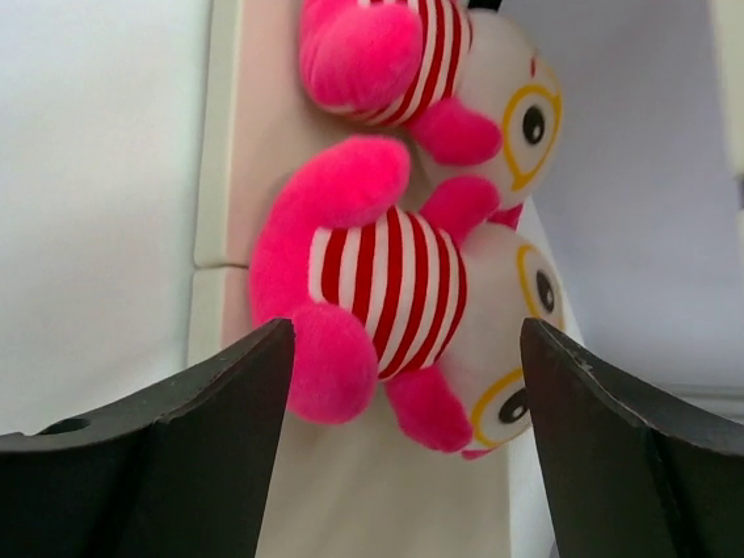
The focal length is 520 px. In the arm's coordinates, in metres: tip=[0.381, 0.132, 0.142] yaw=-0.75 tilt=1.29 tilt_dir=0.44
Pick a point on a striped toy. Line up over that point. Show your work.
Striped toy: pixel (395, 55)
Going straight down, the gripper lands at: (406, 330)
Gap right in the image ≈ 0.020 m (as if seen from straight overhead; perspective puts the point's pixel left of the landing spot)
Gap up in the image ≈ 0.110 m
Image right, in the arm's axes = (cos(yaw), sin(yaw)) = (cos(-0.75), sin(-0.75)) = (0.732, -0.682)
Image up, in the arm's axes = (-sin(yaw), cos(yaw)) = (0.682, 0.732)
Move = gap right × image right + gap up × image up = 0.020 × (0.732, -0.682) + 0.110 × (0.682, 0.732) = (0.090, 0.067) m
Goal = tip + move = (0.381, 0.132) + (0.090, 0.067) = (0.471, 0.199) m
Length of the move = √(0.090² + 0.067²) = 0.112 m
Already lined up (within 0.02 m)? 0.112 ≥ 0.02, so no
